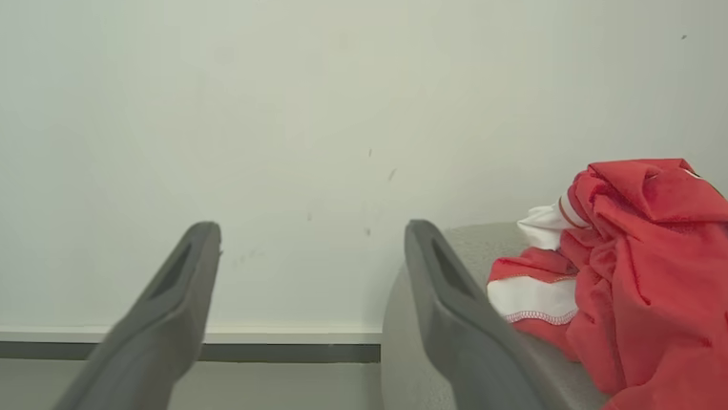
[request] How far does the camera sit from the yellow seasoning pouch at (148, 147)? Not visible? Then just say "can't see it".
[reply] can't see it
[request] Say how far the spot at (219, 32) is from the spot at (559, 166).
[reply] 0.50 metres
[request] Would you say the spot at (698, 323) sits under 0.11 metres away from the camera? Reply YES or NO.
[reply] NO
